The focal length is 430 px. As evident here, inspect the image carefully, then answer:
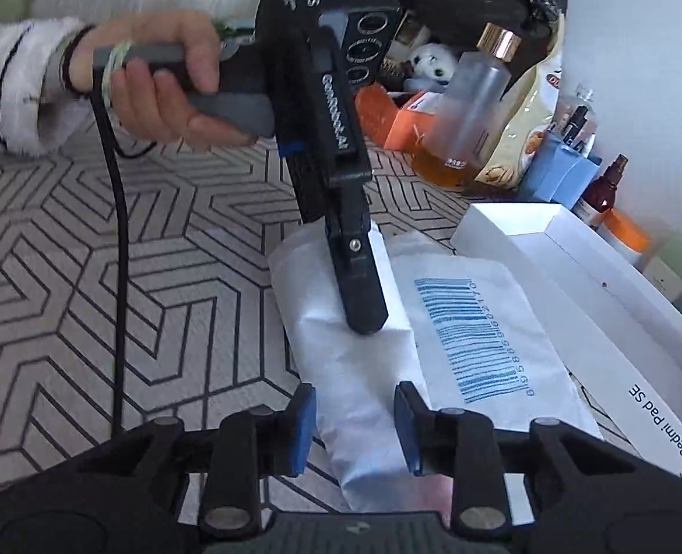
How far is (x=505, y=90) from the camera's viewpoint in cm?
40.4

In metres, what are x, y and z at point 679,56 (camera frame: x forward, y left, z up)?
(0.369, -0.423, 0.285)

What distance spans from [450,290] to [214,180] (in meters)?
0.196

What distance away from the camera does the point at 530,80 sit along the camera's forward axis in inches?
14.59

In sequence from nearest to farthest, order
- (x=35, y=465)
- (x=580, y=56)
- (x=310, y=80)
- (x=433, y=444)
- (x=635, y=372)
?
(x=433, y=444), (x=35, y=465), (x=310, y=80), (x=635, y=372), (x=580, y=56)

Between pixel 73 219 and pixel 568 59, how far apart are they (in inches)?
23.71

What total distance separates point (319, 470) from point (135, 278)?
5.57 inches

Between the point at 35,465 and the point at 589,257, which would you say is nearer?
the point at 35,465

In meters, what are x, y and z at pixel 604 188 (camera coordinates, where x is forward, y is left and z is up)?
(0.469, -0.331, 0.114)

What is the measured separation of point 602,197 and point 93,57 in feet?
1.788

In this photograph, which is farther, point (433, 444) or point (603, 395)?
point (603, 395)

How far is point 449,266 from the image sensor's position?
0.263 metres

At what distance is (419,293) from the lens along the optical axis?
24.7 centimetres

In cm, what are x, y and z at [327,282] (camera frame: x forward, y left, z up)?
(19.8, 0.6, -0.2)

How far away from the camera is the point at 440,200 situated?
0.425 metres

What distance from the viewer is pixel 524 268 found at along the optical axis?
1.005 feet

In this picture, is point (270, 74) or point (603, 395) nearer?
point (270, 74)

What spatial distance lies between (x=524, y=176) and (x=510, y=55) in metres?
0.145

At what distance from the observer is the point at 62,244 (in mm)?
219

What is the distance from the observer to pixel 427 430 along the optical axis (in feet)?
0.339

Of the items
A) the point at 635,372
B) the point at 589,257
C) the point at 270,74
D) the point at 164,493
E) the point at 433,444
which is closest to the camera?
the point at 164,493

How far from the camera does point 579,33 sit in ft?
1.525

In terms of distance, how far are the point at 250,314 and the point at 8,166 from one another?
0.232 metres
